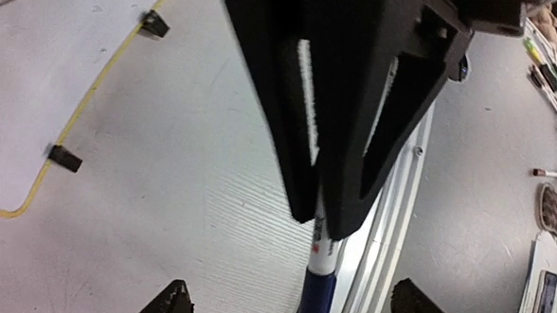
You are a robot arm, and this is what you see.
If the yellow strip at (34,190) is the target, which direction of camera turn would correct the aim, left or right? left
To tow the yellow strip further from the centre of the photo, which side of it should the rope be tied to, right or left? left
